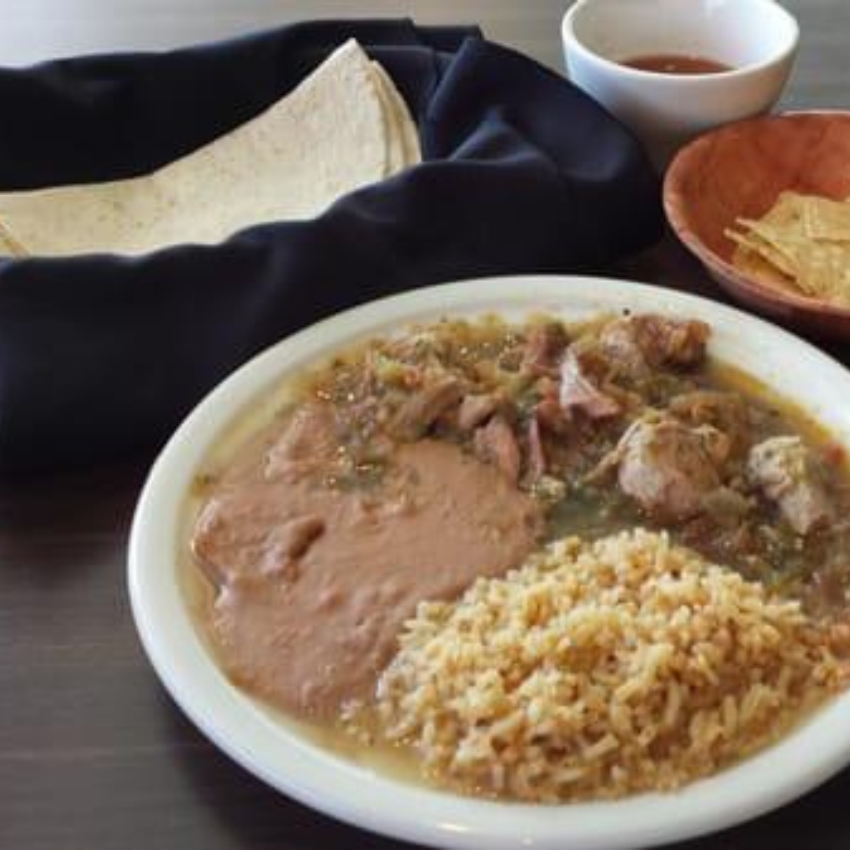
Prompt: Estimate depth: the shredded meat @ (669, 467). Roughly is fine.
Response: 0.54 m

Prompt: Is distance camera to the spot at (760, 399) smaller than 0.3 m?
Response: no

